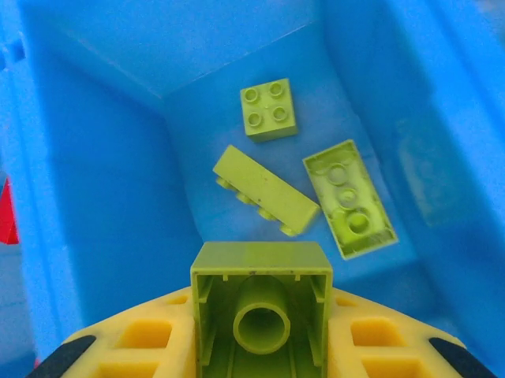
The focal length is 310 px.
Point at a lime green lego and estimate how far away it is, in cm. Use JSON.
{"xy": [262, 294], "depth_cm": 7.1}
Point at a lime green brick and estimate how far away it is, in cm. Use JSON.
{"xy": [267, 102], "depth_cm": 19.2}
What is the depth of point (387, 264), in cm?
18.0
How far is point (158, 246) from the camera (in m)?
0.167
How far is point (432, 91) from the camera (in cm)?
8.5
